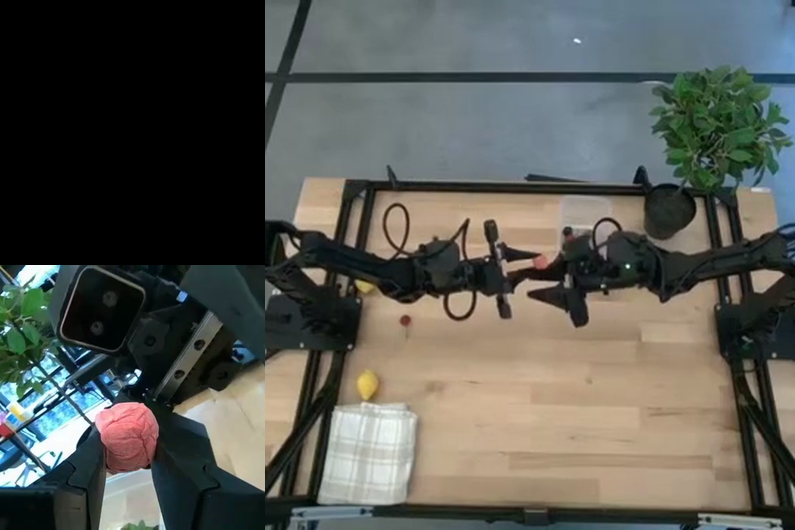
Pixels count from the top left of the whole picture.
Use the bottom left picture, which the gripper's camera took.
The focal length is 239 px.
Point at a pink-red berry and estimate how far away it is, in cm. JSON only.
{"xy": [127, 435], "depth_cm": 9.9}
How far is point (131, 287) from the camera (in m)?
0.136
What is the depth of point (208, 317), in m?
0.139
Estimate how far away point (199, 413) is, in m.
0.492
